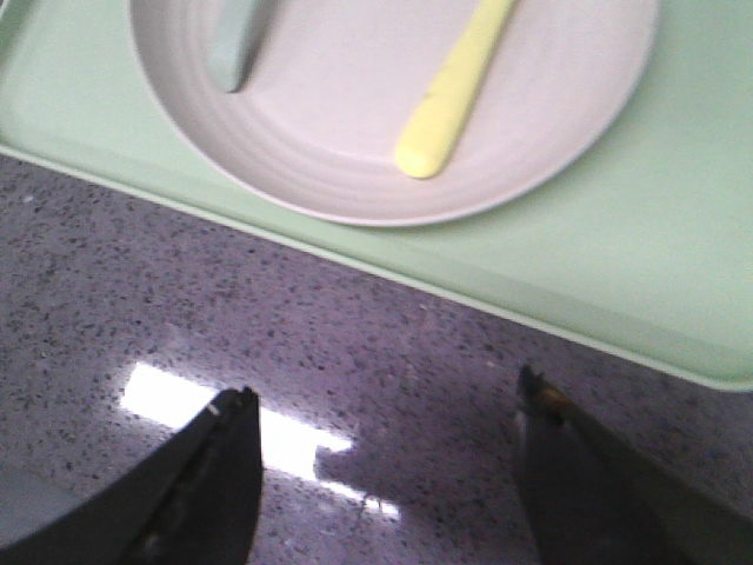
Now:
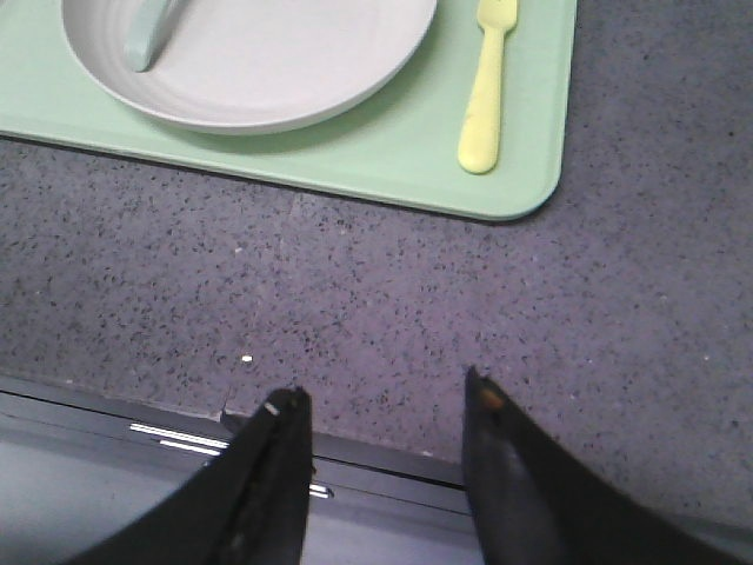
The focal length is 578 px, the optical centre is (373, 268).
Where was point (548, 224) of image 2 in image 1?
out of view
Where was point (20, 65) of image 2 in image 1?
[87, 62]
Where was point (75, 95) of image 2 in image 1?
[157, 118]
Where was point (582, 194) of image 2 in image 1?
out of view
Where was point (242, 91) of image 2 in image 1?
[370, 132]
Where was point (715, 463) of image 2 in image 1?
out of view
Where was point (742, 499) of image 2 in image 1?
out of view
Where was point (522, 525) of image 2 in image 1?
on the gripper
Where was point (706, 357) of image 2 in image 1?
out of view
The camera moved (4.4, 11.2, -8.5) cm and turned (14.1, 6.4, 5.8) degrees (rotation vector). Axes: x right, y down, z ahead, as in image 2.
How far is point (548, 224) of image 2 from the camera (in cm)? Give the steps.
Match in image 1: out of view, so can't triangulate
Estimated depth ≈ 31.3 cm
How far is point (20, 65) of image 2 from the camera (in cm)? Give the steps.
Match in image 1: (87, 62)
Lens distortion: small
With the camera's turn undone = (87, 62) rotated by (-14.1, -6.4, -5.8) degrees = (6, 237)
Parallax in y = 237 - 65 = 172 px
Pixels from centre = 237 - 268 = -31 px
Depth = (focal length × move down - pixels from centre × move ahead) / parallax = (578 × 11.2 - (-31) × (-8.5)) / 172 = (6473.6 - 263.5) / 172 = 6210.1 / 172 = 36.1 cm
